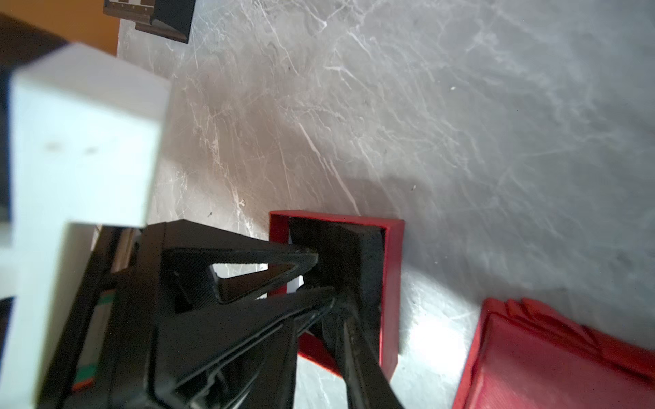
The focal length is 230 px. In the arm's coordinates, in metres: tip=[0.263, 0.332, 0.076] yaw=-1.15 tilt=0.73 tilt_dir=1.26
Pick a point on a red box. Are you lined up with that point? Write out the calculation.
Red box: at (312, 351)
Spot straight below the gripper: (351, 305)
Gap right in the picture: about -0.029 m
Gap up in the picture: about -0.035 m
Picture right, in the arm's axes = (cos(yaw), sin(yaw)) = (cos(-1.15), sin(-1.15)) = (0.408, -0.913)
Picture up, in the arm's axes = (-sin(yaw), cos(yaw)) = (0.913, 0.408)
Move = gap right * picture right + gap up * picture up = -0.029 * (0.408, -0.913) + (-0.035) * (0.913, 0.408) = (-0.044, 0.012) m
Goal = tip + move = (0.263, 0.332) + (-0.044, 0.012) = (0.219, 0.344) m
Length of the move = sqrt((-0.044)^2 + 0.012^2) = 0.046 m
Lined up (within 0.02 m)? 0.046 >= 0.02, so no
